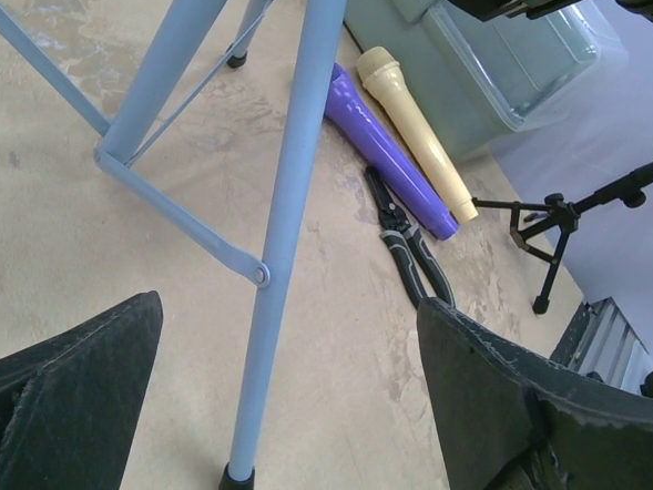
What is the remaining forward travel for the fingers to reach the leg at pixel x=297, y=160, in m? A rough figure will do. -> 0.06 m.
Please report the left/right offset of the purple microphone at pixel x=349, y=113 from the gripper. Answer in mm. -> 45 mm right.
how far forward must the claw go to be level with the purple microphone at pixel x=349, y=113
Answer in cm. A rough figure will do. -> 33 cm.
